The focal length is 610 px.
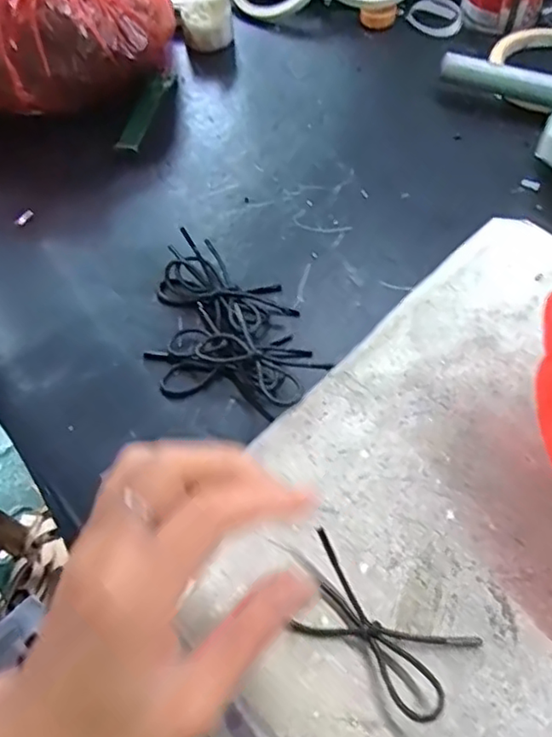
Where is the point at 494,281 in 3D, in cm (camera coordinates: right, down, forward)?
(12.3, -4.9, 34.4)

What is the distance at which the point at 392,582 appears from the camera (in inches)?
10.49

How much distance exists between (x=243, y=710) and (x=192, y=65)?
19.05 inches

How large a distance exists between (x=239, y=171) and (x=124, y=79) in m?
0.106

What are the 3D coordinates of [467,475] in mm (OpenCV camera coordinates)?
(90, 50, 291)

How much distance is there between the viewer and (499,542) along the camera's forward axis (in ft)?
0.899

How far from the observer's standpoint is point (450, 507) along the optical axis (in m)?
0.282

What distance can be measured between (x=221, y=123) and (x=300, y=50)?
116 millimetres

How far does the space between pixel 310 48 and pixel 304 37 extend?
1.7 centimetres

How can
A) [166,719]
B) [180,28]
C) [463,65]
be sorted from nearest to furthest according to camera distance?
[166,719], [463,65], [180,28]

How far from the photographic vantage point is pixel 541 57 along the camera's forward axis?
19.75 inches

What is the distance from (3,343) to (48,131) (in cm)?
19.1

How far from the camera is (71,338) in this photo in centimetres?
36.1

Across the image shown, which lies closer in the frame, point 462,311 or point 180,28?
point 462,311

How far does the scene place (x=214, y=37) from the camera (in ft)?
1.648

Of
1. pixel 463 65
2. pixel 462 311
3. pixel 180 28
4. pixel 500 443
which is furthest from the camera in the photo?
pixel 180 28

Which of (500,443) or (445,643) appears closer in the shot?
(445,643)

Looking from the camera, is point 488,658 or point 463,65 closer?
point 488,658

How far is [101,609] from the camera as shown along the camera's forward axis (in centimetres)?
18.6

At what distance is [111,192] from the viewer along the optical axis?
16.88 inches

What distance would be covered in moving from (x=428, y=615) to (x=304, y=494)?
0.089 meters

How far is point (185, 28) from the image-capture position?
1.643ft

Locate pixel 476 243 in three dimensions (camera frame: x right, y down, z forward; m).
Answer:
(0.119, -0.074, 0.361)
